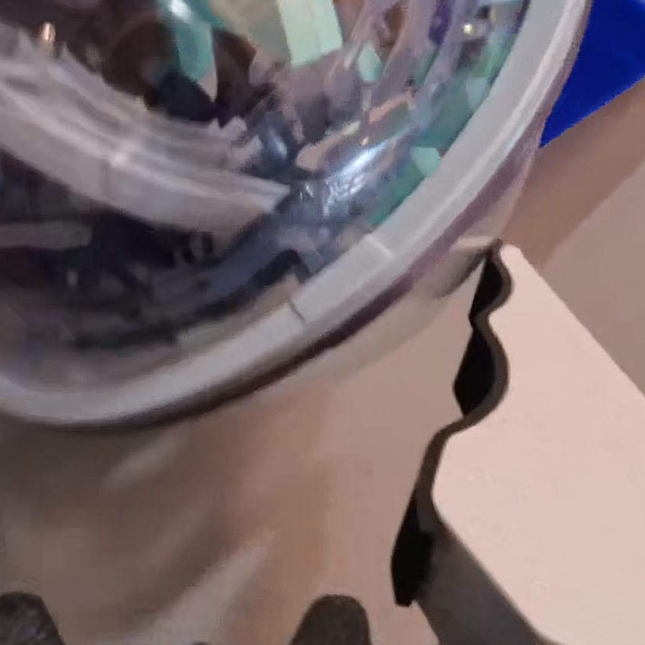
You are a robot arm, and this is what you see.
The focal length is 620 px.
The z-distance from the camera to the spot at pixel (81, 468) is 17.9 cm.
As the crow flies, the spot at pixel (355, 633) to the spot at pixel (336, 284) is 4.6 cm.
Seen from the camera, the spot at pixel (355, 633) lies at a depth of 6.3 cm.
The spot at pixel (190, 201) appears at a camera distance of 8.4 cm.
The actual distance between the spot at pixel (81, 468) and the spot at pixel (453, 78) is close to 14.6 cm.
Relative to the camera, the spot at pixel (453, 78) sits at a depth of 10.0 cm.
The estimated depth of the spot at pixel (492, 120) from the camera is 10.0 cm.
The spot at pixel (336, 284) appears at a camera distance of 9.3 cm.
